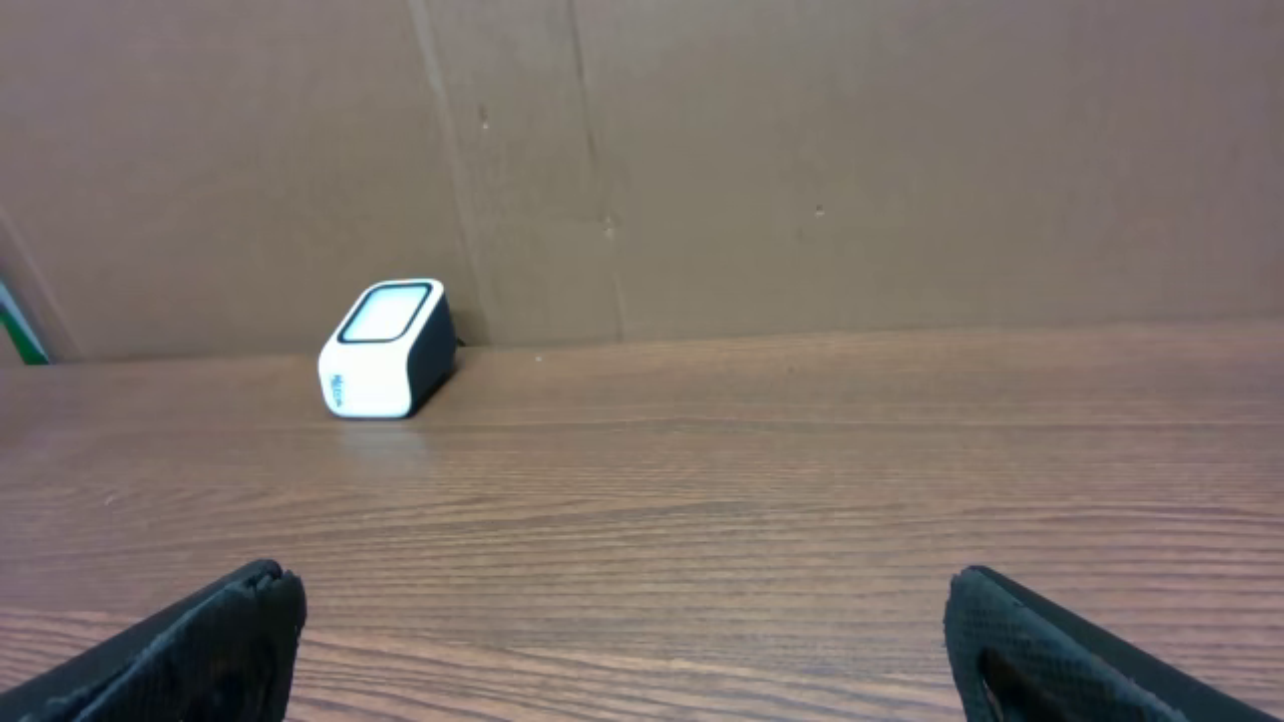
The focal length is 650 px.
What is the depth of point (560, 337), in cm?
68.7
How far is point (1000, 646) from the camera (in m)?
0.08
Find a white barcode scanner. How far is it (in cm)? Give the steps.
Location: (386, 362)
Edge pixels: (324, 348), (454, 348)
Size in pixels = 454 - 324 = 130 px
Physical size ≈ 11.5 cm
Depth = focal length · physical size / size in pixels = 650 · 11.5 / 130 = 57.5 cm
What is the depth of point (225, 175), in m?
0.69
